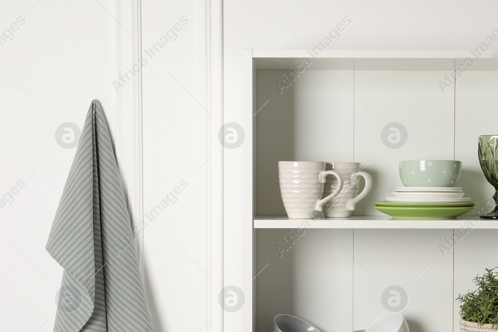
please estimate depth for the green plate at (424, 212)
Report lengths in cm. 141 cm or so.
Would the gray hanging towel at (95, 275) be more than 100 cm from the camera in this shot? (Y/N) Y
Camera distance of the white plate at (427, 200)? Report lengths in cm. 142 cm, roughly.
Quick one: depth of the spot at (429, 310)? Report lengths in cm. Roughly 158 cm.
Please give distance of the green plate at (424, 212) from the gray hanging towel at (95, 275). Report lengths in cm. It comes to 70 cm.
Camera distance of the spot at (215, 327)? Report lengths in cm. Somewhere near 157 cm.
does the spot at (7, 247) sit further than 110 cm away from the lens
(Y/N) Y
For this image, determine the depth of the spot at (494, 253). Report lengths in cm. That's 157 cm.
